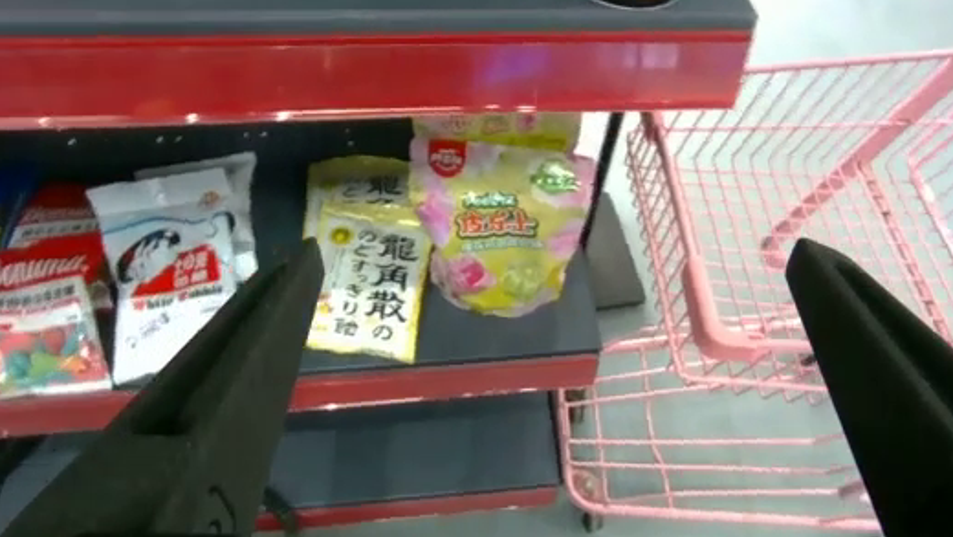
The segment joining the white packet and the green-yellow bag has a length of 14.5 in.
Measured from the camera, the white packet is 25.1 in away.
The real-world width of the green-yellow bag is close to 6.2 in.
